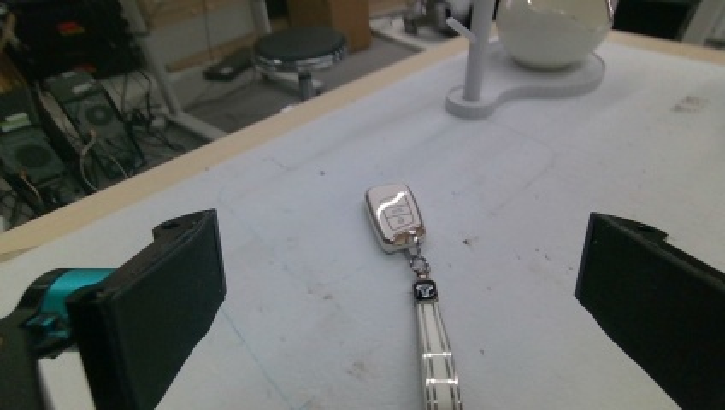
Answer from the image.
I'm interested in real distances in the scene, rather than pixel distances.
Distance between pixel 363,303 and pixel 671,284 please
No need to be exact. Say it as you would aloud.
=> Two hundred two millimetres
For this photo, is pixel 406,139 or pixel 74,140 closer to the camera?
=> Pixel 406,139
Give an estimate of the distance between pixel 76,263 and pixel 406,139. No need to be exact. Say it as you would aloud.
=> Three hundred twenty-one millimetres
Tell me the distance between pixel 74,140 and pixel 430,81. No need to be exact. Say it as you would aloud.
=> One thousand three hundred eighty-six millimetres
